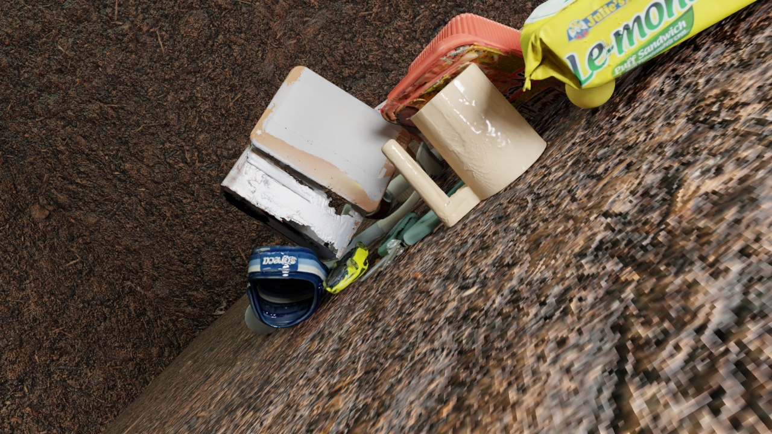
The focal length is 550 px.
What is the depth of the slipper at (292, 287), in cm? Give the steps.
Edges: (287, 245), (287, 327)
Physical size across the line of sight ≈ 11.0 cm
Size in pixels = 327 - 245 = 82 px
Distance from the camera = focal length · physical size / size in pixels = 550 · 11.0 / 82 = 73.8 cm
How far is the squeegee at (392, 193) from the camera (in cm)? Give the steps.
Edges: (429, 148), (330, 269)
Physical size across the line of sight ≈ 23.0 cm
Size in pixels = √((429 - 330)² + (269 - 148)²) = 156 px
Distance from the camera = focal length · physical size / size in pixels = 550 · 23.0 / 156 = 81.1 cm
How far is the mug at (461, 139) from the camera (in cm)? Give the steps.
Edges: (416, 191), (512, 106)
Physical size across the line of sight ≈ 12.3 cm
Size in pixels = √((512 - 416)² + (191 - 106)²) = 128 px
Distance from the camera = focal length · physical size / size in pixels = 550 · 12.3 / 128 = 52.9 cm
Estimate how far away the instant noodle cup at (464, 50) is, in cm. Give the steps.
Edges: (376, 107), (563, 91)
Physical size across the line of sight ≈ 21.4 cm
Size in pixels = √((563 - 376)² + (107 - 91)²) = 188 px
Distance from the camera = focal length · physical size / size in pixels = 550 · 21.4 / 188 = 62.6 cm
